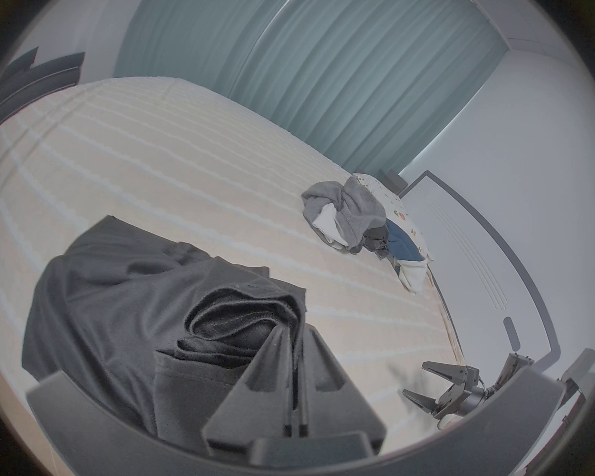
<question>Calculate the distance from the surface at [353, 146] to the surface at [317, 200]. I need it in cm. Leave out the unit.</question>
<answer>124.9</answer>
<question>depth from camera for the surface at [297, 89]
I need it in cm. Leave out the unit.</question>
<answer>105.6</answer>
<question>Is the separation between the surface at [263, 191] and the camera under 70 centimeters?</question>
<answer>Yes.</answer>
<question>Work out how far the surface at [357, 326] is from the camera's viewpoint. I need it in cm. Leave out the unit.</question>
<answer>28.0</answer>
<question>Quick one: depth of the surface at [258, 230] in cm? Leave out the unit.</question>
<answer>29.3</answer>
<question>Measure how far the surface at [263, 191] and the surface at [241, 164] are from each other. I need it in cm. Leave out the unit.</question>
<answer>10.8</answer>
